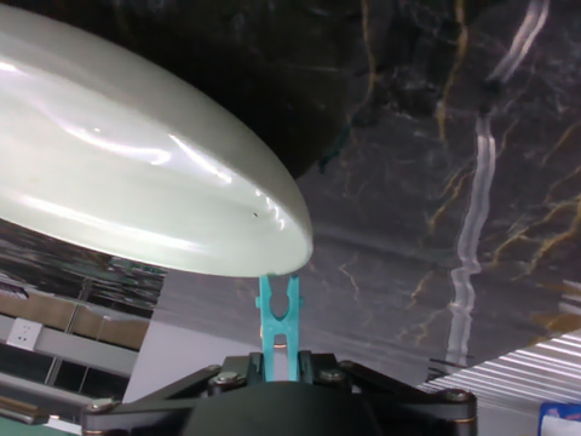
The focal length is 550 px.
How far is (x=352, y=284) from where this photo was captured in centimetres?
36.4

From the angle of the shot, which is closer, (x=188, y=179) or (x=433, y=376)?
(x=188, y=179)

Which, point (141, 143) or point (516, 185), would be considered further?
point (141, 143)

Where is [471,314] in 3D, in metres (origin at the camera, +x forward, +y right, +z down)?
(0.358, 0.118, 0.063)

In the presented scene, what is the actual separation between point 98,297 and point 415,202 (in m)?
0.68

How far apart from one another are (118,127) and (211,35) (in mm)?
79

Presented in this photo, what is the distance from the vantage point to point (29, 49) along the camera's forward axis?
0.13 metres

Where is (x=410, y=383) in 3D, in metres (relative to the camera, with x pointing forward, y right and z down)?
(0.792, 0.173, 0.238)

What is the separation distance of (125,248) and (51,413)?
1.75 meters

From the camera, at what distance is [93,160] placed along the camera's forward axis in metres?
0.26

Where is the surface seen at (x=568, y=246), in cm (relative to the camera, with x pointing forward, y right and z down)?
(22.2, 11.2, 1.1)

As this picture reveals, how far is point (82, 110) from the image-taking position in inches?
8.20

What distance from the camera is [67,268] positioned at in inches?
24.15

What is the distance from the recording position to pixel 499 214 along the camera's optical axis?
0.21 metres

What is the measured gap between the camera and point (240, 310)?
59.1 cm

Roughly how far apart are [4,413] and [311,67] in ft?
6.52

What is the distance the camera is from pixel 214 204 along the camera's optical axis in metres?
0.27

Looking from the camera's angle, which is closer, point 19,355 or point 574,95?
point 574,95

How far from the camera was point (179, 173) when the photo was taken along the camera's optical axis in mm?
244

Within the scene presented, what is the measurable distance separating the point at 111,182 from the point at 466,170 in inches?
6.85

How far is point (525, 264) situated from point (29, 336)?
1.95 metres

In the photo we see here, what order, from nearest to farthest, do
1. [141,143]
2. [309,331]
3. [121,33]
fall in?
1. [121,33]
2. [141,143]
3. [309,331]

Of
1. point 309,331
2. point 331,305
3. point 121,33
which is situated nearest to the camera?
point 121,33
